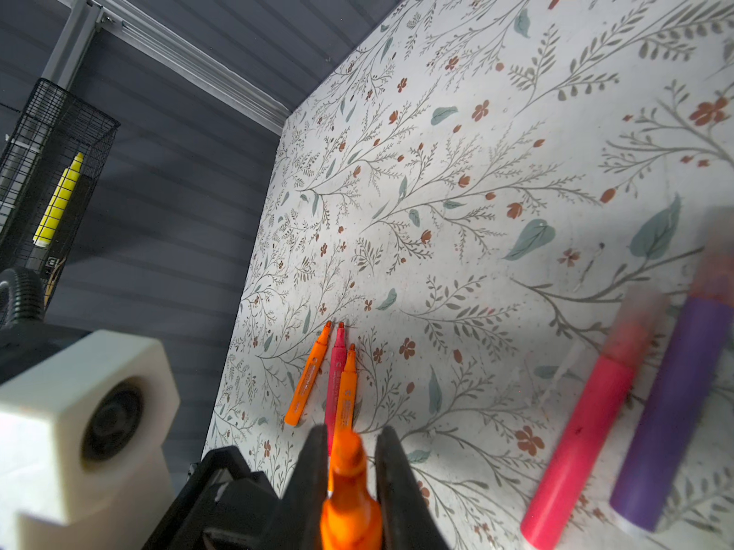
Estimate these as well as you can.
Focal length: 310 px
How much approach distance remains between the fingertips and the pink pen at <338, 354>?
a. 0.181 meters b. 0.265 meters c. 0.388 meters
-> a.
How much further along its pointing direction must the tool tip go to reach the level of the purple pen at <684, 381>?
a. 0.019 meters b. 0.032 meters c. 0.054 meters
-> b.
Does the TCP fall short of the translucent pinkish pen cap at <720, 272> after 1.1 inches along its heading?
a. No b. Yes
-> b.
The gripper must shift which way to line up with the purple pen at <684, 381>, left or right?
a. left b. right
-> b.
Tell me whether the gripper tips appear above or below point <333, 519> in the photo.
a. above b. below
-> a.
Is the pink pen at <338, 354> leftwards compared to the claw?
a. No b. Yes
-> b.
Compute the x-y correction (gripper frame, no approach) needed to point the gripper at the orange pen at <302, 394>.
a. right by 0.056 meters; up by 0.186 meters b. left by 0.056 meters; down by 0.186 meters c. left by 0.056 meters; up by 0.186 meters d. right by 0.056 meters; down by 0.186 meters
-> b.
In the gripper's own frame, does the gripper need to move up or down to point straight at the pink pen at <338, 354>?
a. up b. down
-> b.
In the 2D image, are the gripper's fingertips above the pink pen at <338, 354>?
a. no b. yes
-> a.
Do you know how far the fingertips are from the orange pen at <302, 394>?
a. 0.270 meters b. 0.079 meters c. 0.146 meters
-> a.
